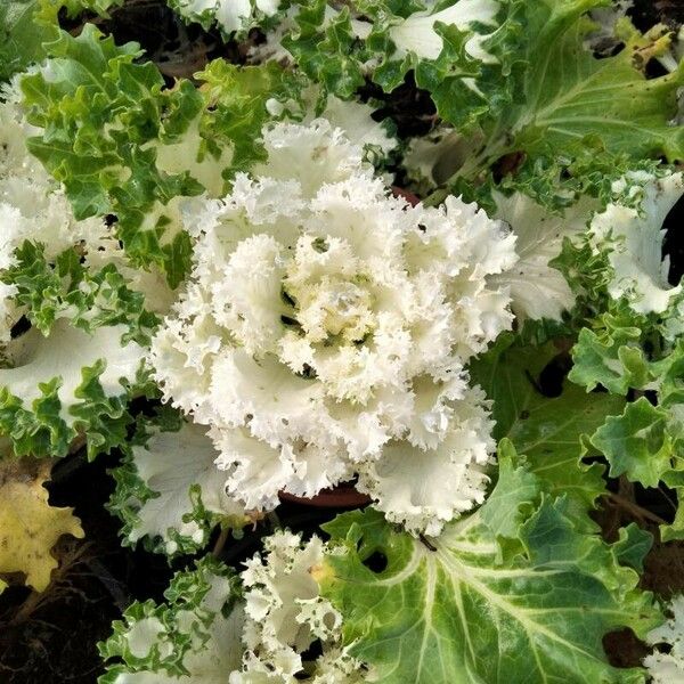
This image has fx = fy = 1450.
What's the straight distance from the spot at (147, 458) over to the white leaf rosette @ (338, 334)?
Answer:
I get 11.3 cm.
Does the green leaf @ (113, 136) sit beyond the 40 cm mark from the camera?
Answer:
yes
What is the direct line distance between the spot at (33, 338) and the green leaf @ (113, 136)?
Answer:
About 11.5 cm, straight-line.
